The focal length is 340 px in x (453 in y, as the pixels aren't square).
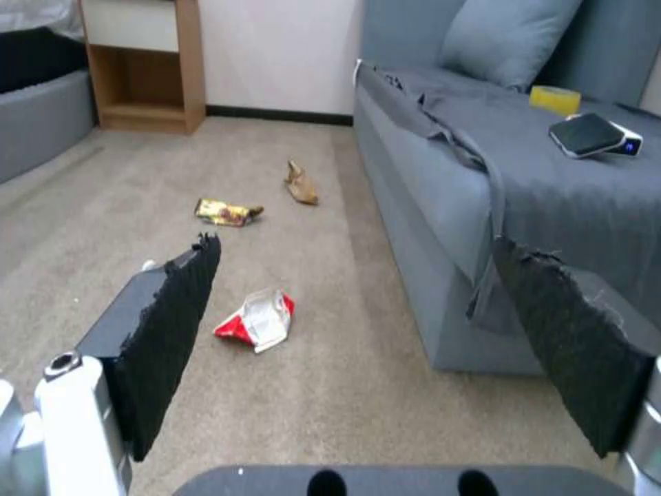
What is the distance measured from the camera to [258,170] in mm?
1324

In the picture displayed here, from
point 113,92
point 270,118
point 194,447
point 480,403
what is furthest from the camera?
point 270,118

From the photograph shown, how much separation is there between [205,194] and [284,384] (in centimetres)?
71.1

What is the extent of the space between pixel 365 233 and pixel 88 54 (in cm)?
135.2

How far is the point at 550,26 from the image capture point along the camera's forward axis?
3.415 feet

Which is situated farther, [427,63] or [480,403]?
[427,63]

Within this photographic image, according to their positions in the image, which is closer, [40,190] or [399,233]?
[399,233]

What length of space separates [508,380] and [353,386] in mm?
298

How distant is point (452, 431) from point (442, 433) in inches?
0.73

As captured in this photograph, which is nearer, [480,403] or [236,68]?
[480,403]

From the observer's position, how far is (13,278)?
2.394ft

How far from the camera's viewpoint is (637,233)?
47.1cm

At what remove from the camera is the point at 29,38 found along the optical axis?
1.182 meters

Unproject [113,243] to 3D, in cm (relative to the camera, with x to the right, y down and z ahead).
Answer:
(-56.5, -1.2, 86.4)

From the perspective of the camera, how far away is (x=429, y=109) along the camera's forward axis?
740 mm

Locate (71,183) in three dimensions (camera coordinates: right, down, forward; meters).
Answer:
(-0.859, -0.164, 1.096)

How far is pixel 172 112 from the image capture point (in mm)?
1582

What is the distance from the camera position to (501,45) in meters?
1.150

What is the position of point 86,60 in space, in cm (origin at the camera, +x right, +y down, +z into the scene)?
(-109.9, -63.6, 148.9)

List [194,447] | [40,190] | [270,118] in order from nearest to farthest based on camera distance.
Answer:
[194,447] < [40,190] < [270,118]

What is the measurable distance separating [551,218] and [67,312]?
2.841ft

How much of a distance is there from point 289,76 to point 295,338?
1.437 metres

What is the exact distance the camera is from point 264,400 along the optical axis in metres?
0.562
